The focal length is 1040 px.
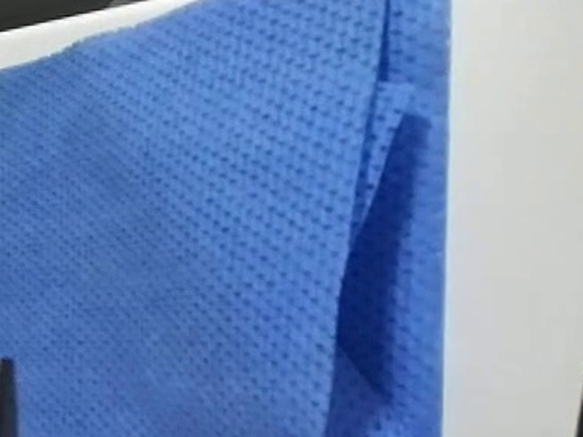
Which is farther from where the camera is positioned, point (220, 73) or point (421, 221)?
point (220, 73)

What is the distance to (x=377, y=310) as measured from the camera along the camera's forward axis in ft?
0.768

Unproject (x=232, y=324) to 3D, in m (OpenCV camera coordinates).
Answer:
(-0.014, 0.025, 0.241)

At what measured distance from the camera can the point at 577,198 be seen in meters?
0.209

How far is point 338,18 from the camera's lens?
0.795ft

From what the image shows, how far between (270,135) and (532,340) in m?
0.074

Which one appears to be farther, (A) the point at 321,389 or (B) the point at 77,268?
(B) the point at 77,268

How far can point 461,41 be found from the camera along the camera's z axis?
0.229m

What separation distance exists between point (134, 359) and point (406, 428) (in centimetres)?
8.7

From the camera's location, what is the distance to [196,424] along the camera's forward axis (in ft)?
0.834

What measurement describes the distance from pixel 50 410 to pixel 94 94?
97 mm

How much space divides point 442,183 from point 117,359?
0.110m

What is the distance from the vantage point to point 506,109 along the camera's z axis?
0.221 meters

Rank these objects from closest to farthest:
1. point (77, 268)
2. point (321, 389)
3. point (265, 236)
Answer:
point (321, 389) < point (265, 236) < point (77, 268)

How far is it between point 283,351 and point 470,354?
3.7 cm

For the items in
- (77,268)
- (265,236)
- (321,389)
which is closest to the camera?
(321,389)

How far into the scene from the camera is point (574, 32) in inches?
8.37

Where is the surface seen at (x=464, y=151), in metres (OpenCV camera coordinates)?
(0.034, -0.014, 0.226)

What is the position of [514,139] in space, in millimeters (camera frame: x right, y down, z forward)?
(43, -15, 219)

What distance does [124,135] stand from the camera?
0.281 m

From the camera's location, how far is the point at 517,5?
0.727 feet

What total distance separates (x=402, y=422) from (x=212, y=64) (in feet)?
0.329
